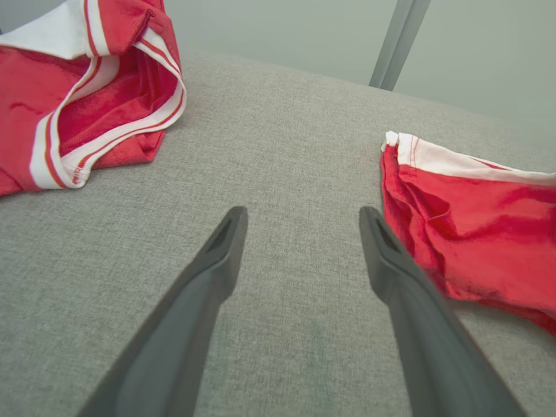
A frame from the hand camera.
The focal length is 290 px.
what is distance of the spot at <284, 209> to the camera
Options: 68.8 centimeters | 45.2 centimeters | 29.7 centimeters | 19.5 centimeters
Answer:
19.5 centimeters
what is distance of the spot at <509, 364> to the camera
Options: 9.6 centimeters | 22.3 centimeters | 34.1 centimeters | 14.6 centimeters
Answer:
14.6 centimeters
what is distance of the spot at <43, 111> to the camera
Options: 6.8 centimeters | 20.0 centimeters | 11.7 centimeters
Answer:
20.0 centimeters
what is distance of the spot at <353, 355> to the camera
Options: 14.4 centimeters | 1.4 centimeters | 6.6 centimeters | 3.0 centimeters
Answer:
14.4 centimeters
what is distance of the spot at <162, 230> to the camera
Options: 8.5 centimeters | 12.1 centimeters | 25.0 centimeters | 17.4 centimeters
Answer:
17.4 centimeters
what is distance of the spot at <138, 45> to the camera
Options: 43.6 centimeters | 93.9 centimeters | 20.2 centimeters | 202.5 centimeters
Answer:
20.2 centimeters
